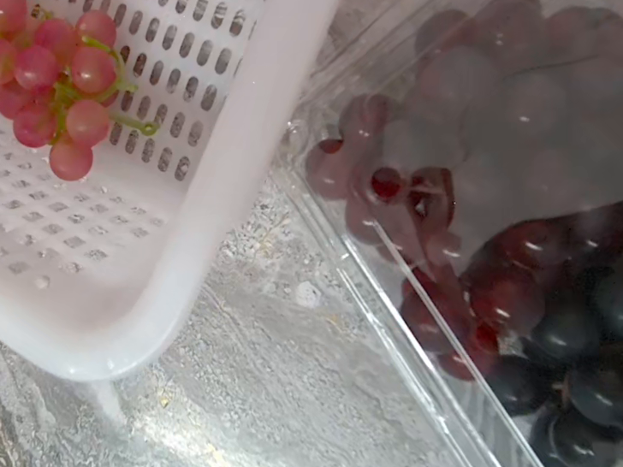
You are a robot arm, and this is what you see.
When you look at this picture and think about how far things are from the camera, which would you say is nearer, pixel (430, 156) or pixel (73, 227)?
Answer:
Pixel (430, 156)
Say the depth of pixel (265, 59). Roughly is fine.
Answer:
14 centimeters
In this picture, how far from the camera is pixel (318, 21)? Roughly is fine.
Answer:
14 centimeters
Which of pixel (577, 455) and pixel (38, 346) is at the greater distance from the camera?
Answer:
Pixel (577, 455)
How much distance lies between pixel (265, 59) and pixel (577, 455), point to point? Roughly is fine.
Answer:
15 centimeters
